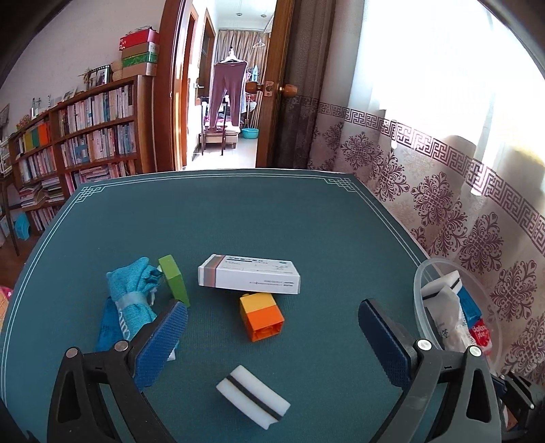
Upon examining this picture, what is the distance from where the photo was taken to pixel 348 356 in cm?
19.0

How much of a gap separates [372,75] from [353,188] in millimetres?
398

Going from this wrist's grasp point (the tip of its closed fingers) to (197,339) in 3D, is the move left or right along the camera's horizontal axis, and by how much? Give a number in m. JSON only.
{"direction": "left", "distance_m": 0.078}

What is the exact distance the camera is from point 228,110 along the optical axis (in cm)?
245.9

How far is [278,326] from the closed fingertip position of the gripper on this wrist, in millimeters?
86

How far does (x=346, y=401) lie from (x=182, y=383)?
15.9 centimetres

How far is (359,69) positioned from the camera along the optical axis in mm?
469

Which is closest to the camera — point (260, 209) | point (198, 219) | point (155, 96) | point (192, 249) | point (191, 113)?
point (192, 249)

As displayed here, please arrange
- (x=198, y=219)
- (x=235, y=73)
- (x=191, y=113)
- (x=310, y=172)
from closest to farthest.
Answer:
1. (x=198, y=219)
2. (x=310, y=172)
3. (x=235, y=73)
4. (x=191, y=113)

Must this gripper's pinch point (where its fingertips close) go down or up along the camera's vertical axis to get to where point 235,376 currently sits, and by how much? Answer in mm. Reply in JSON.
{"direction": "down", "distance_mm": 67}

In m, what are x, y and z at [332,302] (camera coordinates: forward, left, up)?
(0.243, -0.072, -0.077)

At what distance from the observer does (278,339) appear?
201mm

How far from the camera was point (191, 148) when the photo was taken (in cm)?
259.7

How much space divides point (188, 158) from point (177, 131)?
4.254 ft

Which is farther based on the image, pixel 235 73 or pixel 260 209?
pixel 235 73

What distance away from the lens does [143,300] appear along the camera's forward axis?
16.4 centimetres

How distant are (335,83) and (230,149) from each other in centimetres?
280.3

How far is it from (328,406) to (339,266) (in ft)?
0.629

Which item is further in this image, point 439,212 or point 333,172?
point 333,172

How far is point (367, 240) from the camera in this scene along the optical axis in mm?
345

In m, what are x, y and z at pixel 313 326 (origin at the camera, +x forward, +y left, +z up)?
(0.216, -0.043, -0.096)

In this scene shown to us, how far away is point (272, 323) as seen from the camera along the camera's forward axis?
0.601 ft

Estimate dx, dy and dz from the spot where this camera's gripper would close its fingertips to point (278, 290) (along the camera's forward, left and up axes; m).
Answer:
(0.073, -0.005, -0.015)

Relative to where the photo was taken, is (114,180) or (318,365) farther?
(114,180)

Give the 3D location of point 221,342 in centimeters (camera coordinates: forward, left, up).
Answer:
(18.9, 5.3, -10.4)

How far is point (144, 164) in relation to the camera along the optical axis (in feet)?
3.602

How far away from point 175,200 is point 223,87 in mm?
2464
